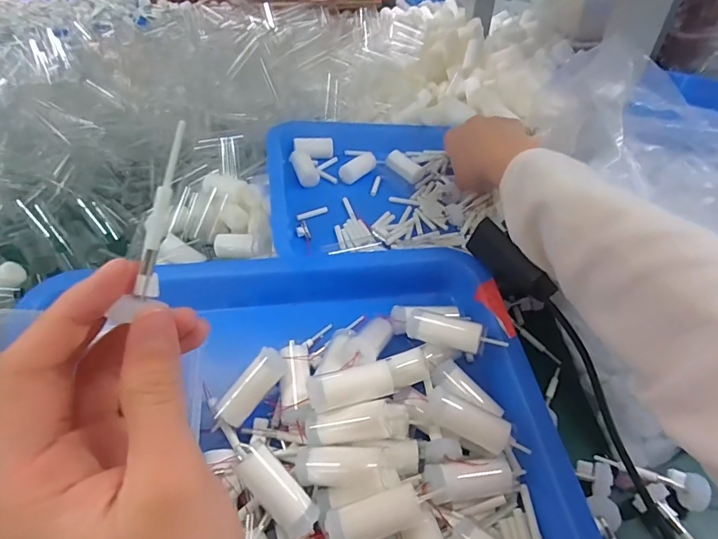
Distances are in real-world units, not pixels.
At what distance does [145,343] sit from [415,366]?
0.579ft

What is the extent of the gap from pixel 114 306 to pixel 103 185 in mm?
384

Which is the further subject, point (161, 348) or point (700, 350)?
point (700, 350)

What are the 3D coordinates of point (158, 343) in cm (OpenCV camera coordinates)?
(-6.5, 2.4, 15.0)

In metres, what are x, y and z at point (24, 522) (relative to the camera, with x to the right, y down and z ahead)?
(-0.090, 0.068, 0.124)

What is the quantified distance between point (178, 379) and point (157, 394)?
0.035ft

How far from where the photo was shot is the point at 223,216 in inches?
16.61

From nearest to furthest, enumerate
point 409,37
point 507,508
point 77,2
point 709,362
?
1. point 709,362
2. point 507,508
3. point 409,37
4. point 77,2

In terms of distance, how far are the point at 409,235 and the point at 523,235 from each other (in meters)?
0.134

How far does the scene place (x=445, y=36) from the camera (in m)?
0.621

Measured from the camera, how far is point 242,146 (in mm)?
485

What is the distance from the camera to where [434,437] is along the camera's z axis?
0.893 ft

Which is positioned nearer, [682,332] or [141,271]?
[141,271]

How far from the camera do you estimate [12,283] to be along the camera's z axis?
1.231 feet

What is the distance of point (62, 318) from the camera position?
0.139 m

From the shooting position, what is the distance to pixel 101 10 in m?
0.819

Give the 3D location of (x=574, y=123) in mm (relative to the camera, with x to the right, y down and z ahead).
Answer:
(194, -131, 415)

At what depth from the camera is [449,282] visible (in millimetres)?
364

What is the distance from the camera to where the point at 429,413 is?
27.2 centimetres

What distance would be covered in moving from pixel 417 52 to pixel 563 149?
0.293m

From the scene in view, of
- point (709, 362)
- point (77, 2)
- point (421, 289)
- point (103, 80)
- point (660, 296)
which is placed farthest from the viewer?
point (77, 2)

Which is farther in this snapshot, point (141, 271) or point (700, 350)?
point (700, 350)

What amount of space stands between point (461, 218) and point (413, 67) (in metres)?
0.257
